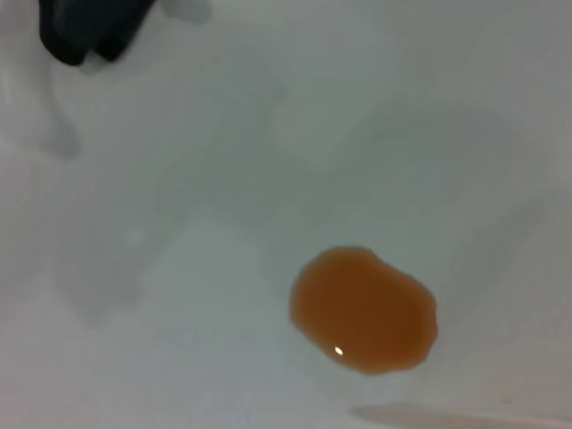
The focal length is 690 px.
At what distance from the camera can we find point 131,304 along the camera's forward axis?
23.5 centimetres

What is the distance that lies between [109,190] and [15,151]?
0.134 ft

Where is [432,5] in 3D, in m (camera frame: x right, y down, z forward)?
(0.051, -0.072, 0.244)

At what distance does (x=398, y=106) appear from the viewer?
23.6cm

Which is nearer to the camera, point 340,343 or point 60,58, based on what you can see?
point 340,343

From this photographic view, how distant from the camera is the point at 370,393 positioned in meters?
0.213

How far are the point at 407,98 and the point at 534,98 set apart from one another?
41 mm

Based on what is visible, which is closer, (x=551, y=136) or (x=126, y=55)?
(x=551, y=136)

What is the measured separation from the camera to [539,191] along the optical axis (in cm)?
22.0

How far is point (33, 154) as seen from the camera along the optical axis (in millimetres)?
257

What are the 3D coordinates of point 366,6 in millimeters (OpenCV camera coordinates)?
(28, -73, 249)

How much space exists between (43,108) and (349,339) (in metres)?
0.141

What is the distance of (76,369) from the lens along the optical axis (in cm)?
23.2

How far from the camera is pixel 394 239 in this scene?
0.224 metres

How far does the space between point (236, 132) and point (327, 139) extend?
32 mm

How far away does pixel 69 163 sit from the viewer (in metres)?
0.254

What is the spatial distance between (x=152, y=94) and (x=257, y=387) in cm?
11.1

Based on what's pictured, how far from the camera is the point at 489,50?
0.775 feet

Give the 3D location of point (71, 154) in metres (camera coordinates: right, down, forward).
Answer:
(-0.077, -0.021, 0.255)

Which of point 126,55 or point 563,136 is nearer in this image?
point 563,136

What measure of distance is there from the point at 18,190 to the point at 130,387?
83mm
